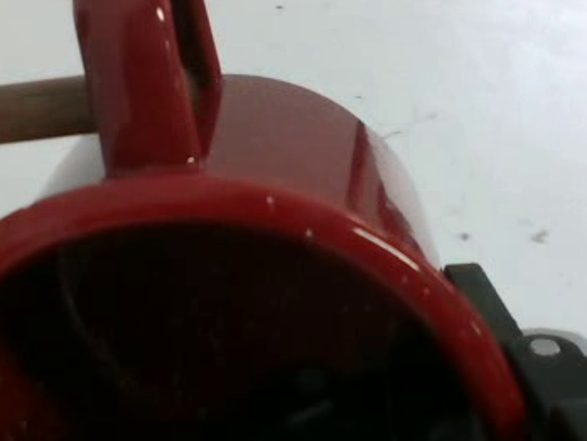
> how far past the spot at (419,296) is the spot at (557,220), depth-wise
42.8 centimetres
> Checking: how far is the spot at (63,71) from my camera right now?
50.3 centimetres
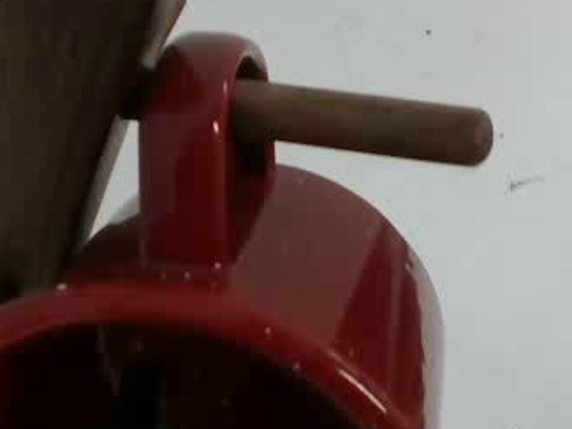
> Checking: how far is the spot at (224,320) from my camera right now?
15.5 centimetres
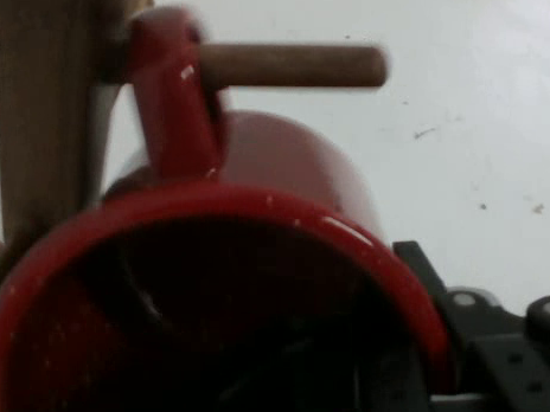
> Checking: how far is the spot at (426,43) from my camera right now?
57.7 centimetres
